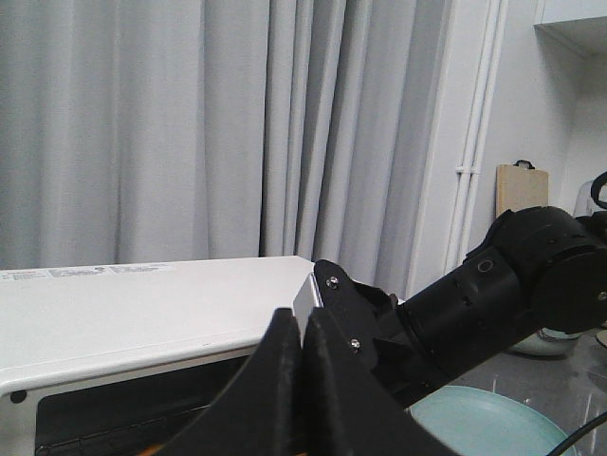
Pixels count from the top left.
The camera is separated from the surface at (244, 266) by 0.53 metres.
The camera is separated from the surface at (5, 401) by 0.25 metres.
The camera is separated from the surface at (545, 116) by 1.17 metres.
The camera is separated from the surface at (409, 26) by 0.88 metres.
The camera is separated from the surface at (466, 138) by 1.02 metres.
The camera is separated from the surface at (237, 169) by 0.77 metres.
